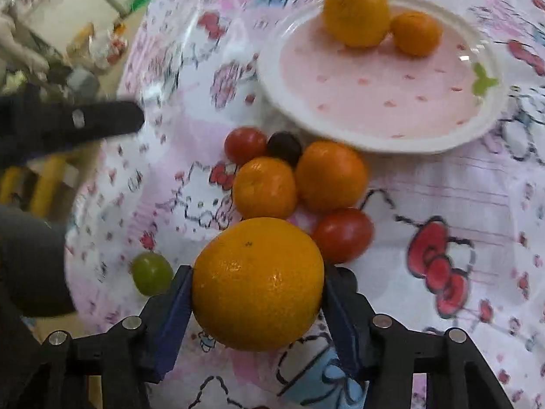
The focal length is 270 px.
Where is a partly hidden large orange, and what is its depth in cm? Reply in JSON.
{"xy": [258, 277], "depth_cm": 9.8}
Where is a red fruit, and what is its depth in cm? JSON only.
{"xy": [343, 233], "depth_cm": 13.8}
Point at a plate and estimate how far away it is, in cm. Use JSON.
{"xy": [375, 100], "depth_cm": 17.4}
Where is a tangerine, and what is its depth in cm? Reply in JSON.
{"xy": [355, 9], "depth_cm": 15.8}
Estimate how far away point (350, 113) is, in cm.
17.6
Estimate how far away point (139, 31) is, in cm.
32.9
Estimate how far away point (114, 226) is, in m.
0.21
